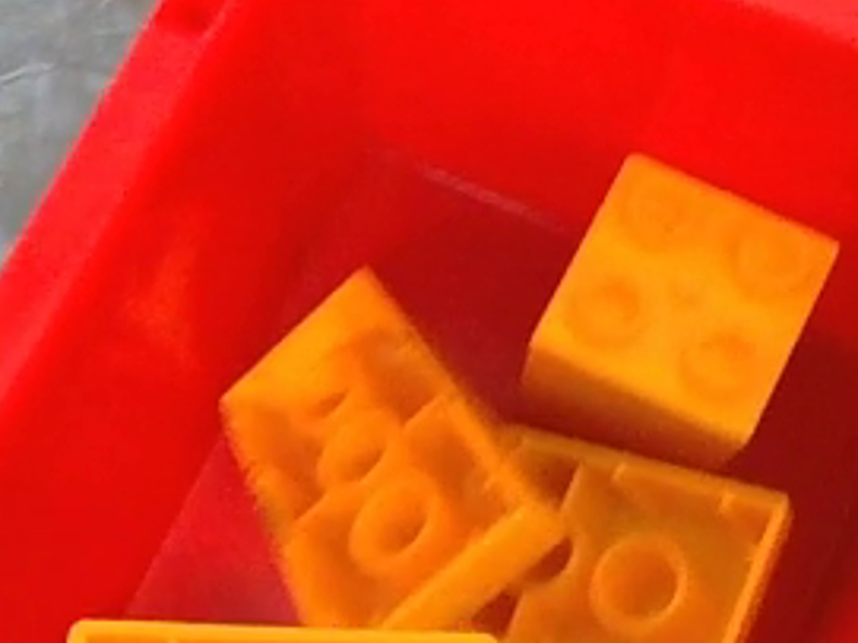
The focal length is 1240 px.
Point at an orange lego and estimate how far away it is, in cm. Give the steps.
Location: (679, 311)
Edges: (616, 441), (733, 195)
Span in pixels = sqrt((733 - 616)^2 + (441 - 195)^2) = 272 px
Actual span: about 3.8 cm
Distance = focal length * actual span / span in pixels = 1240 * 3.8 / 272 = 17.3 cm
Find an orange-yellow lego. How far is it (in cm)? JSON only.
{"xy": [631, 622], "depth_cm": 16.5}
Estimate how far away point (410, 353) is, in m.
0.178
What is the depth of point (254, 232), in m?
0.183
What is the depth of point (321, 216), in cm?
20.9
